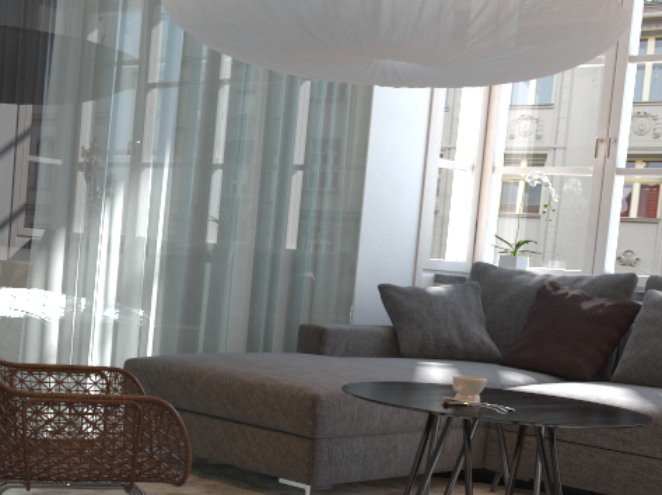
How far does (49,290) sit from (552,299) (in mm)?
2175

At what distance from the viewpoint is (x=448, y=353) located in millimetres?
5434

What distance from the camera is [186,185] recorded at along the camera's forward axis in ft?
16.5

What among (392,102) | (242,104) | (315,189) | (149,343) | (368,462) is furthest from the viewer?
(392,102)

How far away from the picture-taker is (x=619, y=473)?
4319 millimetres

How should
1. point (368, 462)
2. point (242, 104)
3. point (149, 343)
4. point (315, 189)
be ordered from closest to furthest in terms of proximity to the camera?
point (368, 462), point (149, 343), point (242, 104), point (315, 189)

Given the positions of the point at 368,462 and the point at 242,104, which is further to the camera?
the point at 242,104

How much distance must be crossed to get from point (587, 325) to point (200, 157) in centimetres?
174

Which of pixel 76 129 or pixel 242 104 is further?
pixel 242 104

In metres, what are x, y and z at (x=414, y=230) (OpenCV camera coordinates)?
(0.41, -0.08, 6.20)

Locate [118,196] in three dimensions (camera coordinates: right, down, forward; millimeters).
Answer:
(-819, -197, 4750)

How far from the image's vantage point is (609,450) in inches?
172

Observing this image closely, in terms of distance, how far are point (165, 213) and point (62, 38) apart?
82 cm

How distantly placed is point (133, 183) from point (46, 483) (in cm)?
192

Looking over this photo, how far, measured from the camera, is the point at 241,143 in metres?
5.25

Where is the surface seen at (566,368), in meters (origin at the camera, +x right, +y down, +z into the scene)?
(0.96, 0.50, 5.14)

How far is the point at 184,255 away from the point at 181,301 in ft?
0.62

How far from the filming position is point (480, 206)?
6589 mm

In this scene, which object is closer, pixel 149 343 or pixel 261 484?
pixel 261 484

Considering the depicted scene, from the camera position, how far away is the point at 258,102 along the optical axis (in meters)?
5.31

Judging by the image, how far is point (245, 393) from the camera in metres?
4.13

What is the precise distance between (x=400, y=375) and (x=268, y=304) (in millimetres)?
1087

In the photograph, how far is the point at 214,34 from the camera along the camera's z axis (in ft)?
12.8
